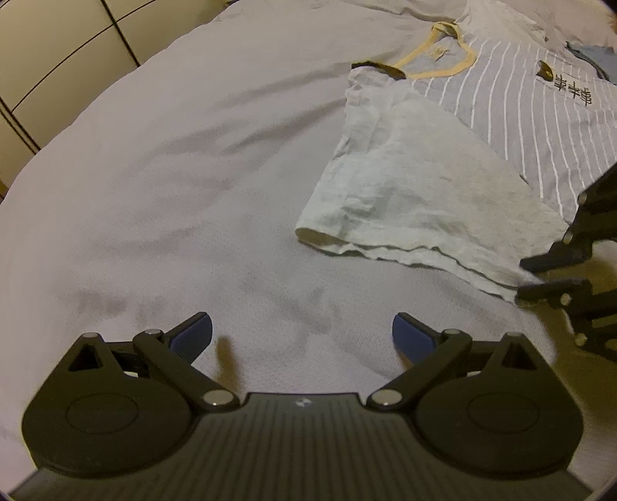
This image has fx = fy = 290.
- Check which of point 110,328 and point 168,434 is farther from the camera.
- point 110,328
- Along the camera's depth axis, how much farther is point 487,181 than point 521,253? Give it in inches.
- 1.2 inches
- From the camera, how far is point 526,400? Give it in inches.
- 1.8 inches
